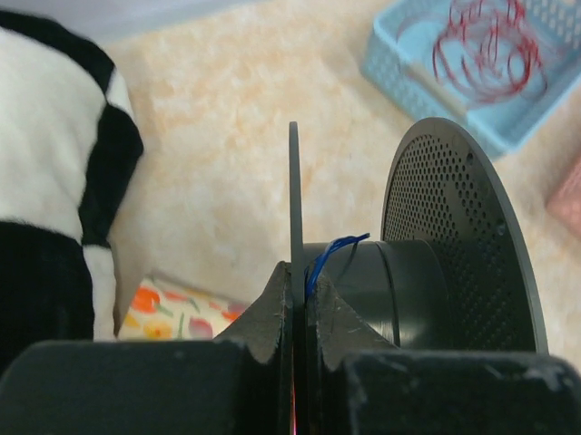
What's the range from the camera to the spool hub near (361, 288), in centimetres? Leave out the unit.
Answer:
16
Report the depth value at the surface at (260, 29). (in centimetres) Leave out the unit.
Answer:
50
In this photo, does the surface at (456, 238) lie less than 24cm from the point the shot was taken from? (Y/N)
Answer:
Y.
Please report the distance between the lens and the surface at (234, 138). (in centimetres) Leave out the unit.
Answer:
46
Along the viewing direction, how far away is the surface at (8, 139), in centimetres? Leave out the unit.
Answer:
27
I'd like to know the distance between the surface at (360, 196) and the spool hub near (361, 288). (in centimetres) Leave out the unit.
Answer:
30
